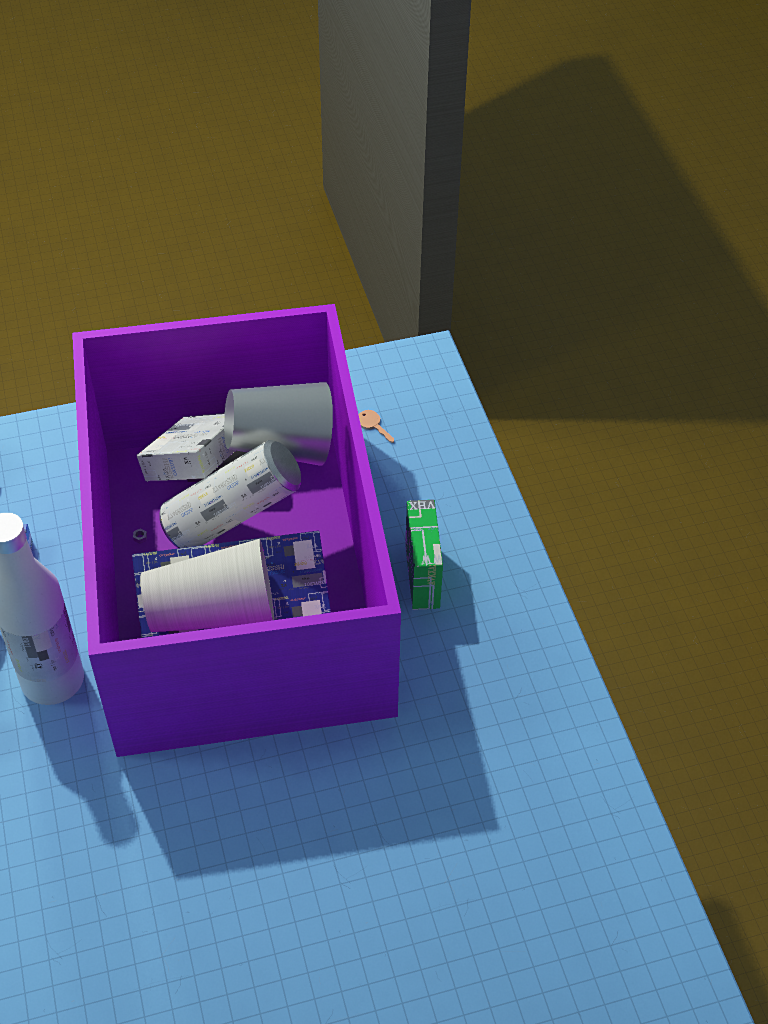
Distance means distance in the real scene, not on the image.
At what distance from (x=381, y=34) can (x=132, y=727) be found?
4.977ft

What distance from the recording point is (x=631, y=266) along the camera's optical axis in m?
3.060

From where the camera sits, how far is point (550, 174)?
325.0cm

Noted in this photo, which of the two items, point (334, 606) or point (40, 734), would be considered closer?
point (40, 734)

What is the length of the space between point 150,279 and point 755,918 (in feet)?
5.725

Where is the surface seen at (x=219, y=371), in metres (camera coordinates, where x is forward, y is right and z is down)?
(1.474, -0.168, -0.144)

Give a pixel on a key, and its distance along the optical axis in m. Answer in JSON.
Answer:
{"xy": [373, 422], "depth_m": 1.566}

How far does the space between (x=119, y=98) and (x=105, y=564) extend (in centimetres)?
234.5

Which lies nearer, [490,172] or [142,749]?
[142,749]

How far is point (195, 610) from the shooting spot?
4.147 ft

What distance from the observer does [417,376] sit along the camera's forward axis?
161.5 centimetres

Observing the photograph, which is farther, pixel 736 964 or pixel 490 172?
pixel 490 172

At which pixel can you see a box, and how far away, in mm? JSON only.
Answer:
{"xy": [423, 554], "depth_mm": 1368}

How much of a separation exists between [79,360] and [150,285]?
5.462 ft

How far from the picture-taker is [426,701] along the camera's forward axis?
135.1 cm

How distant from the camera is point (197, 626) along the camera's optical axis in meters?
1.279

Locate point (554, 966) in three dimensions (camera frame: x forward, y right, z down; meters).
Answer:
(1.193, 0.141, 0.377)

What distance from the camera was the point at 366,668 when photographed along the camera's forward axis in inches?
49.83

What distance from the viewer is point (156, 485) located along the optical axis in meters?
1.508
